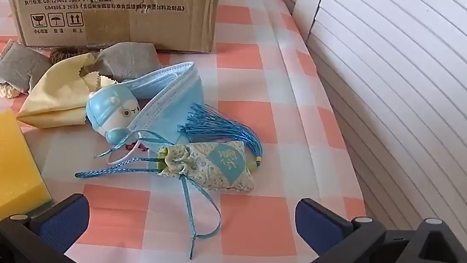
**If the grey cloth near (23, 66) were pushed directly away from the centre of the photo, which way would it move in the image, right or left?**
left

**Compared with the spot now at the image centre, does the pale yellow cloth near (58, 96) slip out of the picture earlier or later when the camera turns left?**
later

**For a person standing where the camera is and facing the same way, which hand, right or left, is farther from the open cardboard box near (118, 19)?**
right

